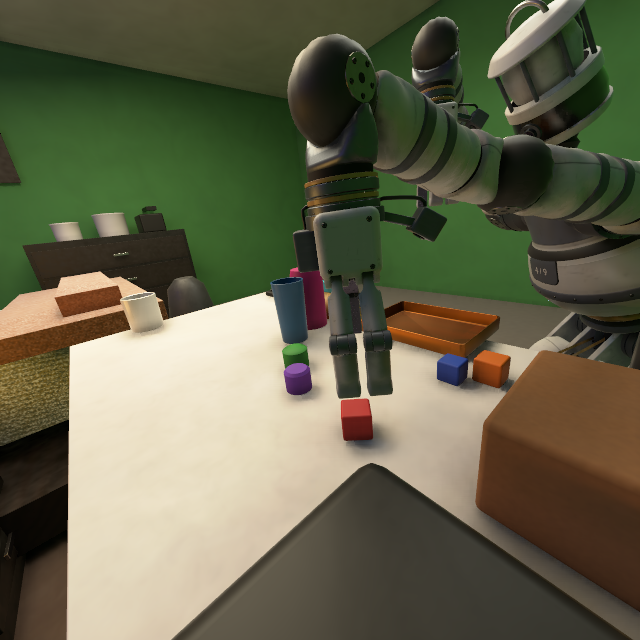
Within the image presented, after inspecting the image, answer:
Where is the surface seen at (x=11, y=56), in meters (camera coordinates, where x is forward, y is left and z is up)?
(2.436, 2.676, 2.286)

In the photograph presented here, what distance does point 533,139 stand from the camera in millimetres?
322

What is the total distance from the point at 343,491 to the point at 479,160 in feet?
1.14

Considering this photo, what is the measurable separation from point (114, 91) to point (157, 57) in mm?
566

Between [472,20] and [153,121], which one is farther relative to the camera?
[153,121]

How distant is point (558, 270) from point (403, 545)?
0.72 meters

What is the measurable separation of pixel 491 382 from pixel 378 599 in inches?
13.04

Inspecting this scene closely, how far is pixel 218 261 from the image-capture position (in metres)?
3.92

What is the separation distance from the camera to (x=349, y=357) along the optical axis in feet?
0.70

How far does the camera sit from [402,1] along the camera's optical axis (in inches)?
97.45

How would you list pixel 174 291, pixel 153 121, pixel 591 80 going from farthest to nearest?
pixel 153 121
pixel 174 291
pixel 591 80

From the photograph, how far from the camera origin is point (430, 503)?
0.533 ft

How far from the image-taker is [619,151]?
200.1cm

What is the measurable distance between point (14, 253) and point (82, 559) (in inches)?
146.67

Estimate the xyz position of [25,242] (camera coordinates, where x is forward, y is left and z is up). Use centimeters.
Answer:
(269.4, 282.5, 74.3)

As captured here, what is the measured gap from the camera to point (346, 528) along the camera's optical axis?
15.3 centimetres

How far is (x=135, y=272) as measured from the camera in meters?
2.76

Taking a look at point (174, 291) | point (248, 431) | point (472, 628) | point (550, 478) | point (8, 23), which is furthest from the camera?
point (8, 23)

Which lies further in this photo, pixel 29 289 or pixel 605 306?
pixel 29 289

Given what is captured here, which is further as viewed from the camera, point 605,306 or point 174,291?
point 174,291

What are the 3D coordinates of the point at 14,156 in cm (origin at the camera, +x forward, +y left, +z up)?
(255.1, 277.5, 148.5)

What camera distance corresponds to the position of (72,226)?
8.148 ft

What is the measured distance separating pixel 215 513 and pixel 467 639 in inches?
8.54
